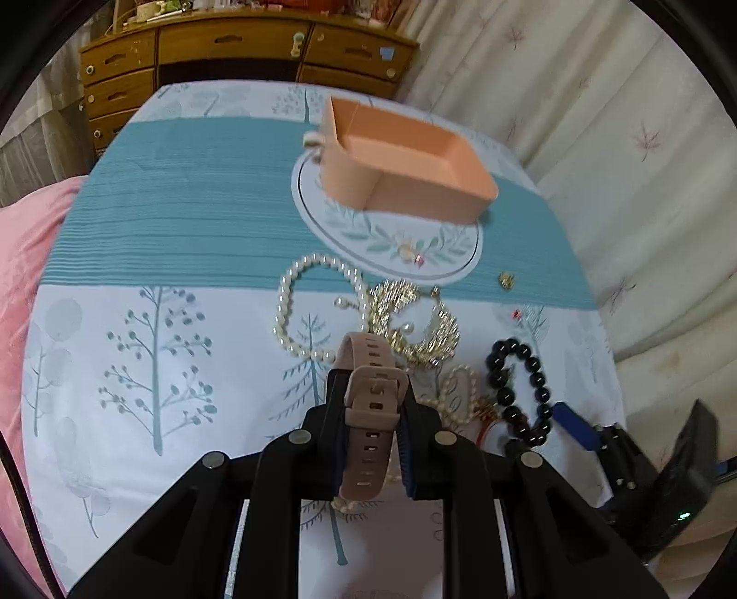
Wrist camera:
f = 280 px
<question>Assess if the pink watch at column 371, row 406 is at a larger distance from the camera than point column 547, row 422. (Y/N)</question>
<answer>N</answer>
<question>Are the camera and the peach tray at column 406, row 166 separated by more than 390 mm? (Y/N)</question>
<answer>N</answer>
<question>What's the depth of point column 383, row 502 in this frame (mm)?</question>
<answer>Maybe 146 mm.</answer>
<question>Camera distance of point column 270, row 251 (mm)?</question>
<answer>It's about 192 mm away.</answer>
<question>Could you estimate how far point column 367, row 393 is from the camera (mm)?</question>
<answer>Looks like 97 mm.</answer>
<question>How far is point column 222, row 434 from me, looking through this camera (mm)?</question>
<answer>Approximately 134 mm.</answer>
